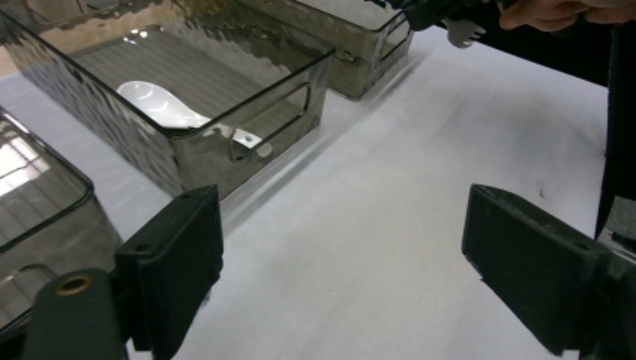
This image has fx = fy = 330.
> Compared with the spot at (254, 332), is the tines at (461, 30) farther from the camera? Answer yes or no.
yes
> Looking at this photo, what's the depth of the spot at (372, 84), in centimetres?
Somewhere near 35.8cm.
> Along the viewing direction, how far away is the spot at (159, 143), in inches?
About 7.4in.
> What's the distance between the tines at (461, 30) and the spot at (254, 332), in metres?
Roughly 0.306m.
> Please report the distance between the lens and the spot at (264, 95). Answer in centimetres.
Looks like 20.9cm.
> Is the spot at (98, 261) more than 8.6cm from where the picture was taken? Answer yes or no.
yes
